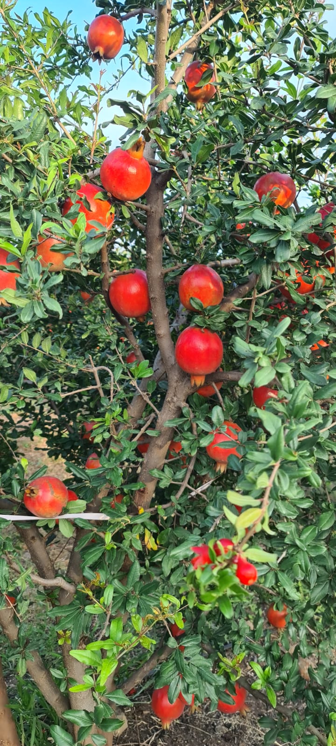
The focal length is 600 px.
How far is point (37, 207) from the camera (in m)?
0.878
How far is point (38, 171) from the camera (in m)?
0.940
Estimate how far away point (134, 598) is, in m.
1.022
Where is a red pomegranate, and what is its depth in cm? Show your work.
Pixel: (126, 172)
Edge pixels: (119, 198), (140, 137)
Apparent size = √((140 - 119)² + (198 - 137)²) = 65 px
Real size ≈ 10.5 cm
Depth = focal length · real size / apparent size = 600 · 10.5 / 65 = 96.9 cm
